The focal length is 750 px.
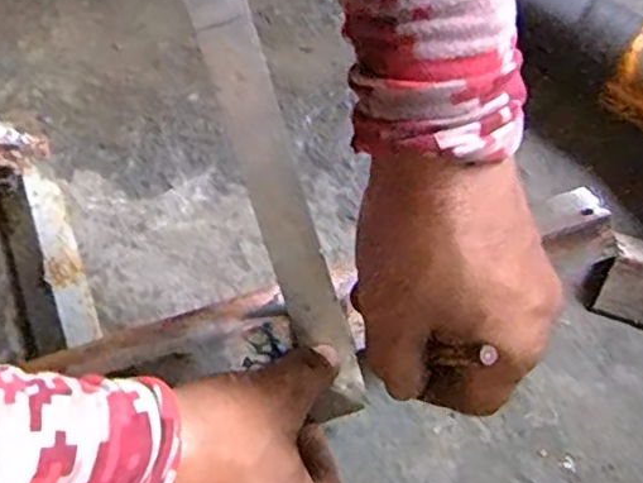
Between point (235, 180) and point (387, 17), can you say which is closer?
point (387, 17)

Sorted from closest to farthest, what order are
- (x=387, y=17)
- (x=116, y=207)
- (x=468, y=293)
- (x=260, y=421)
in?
(x=387, y=17)
(x=468, y=293)
(x=260, y=421)
(x=116, y=207)

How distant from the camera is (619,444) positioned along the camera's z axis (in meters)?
0.423

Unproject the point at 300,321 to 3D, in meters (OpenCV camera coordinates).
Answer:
(-0.011, 0.041, 0.386)

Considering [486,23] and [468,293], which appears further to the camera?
[468,293]

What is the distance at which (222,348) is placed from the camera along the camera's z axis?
1.274ft

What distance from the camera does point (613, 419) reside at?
428 mm

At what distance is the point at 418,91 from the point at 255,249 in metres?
0.257

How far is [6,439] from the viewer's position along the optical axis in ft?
0.795

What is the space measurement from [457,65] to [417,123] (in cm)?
2.1

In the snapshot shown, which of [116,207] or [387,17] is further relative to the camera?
[116,207]

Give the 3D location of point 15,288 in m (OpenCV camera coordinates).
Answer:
(-0.179, 0.027, 0.453)

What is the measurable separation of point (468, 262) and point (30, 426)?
0.495 feet

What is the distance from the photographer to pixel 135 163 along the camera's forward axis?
48.6 cm

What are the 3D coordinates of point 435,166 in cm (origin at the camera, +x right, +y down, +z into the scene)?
(3.6, -2.4, 23.1)

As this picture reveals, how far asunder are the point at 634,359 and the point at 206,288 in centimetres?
25.8

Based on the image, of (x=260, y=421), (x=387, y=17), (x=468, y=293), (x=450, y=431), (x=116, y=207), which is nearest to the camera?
(x=387, y=17)

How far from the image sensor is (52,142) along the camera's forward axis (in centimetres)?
48.9

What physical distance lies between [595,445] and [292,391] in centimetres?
19.3

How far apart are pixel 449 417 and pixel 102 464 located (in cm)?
22.4

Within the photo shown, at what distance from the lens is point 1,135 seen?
1.458 ft

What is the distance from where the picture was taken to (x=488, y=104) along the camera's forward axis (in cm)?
22.7

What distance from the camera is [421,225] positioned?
0.807 ft
